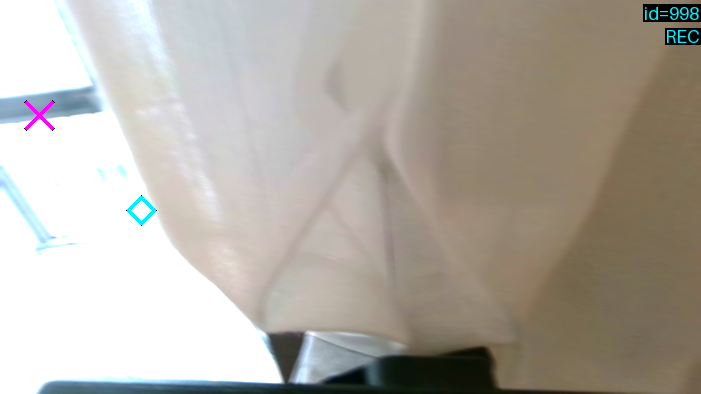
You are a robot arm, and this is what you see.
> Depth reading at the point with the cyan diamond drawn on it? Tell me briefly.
Close to 151 centimetres.
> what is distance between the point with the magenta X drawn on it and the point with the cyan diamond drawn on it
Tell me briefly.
Looks like 80 centimetres.
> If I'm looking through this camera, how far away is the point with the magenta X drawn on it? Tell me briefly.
169 centimetres from the camera.
